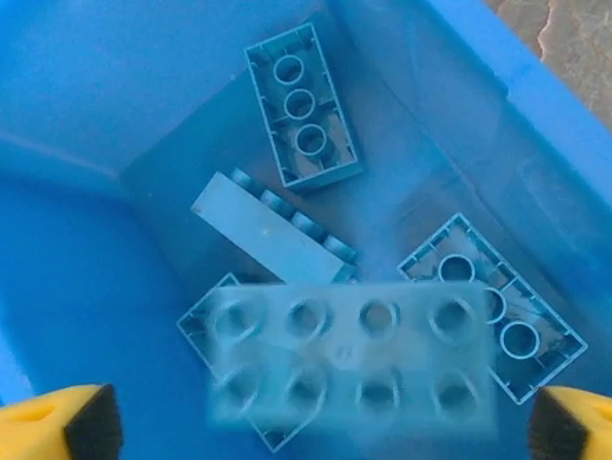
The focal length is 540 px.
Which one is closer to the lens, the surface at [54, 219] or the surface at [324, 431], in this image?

The surface at [54, 219]

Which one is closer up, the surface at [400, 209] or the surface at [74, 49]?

The surface at [74, 49]

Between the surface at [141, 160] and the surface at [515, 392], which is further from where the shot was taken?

The surface at [141, 160]

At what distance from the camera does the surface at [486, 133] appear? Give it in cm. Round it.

Around 15cm

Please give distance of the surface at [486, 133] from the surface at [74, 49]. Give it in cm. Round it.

Around 14cm

